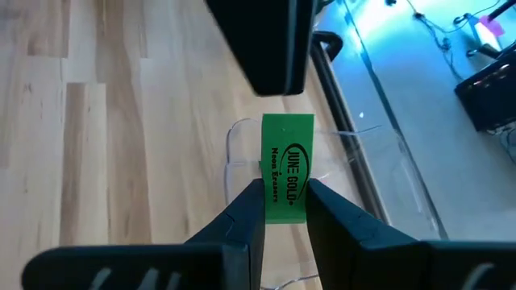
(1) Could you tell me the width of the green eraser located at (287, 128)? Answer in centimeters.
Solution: 1.8 cm
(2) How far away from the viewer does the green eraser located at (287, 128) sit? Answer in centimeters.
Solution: 9.5 cm
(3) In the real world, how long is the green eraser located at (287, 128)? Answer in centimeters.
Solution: 4.4 cm
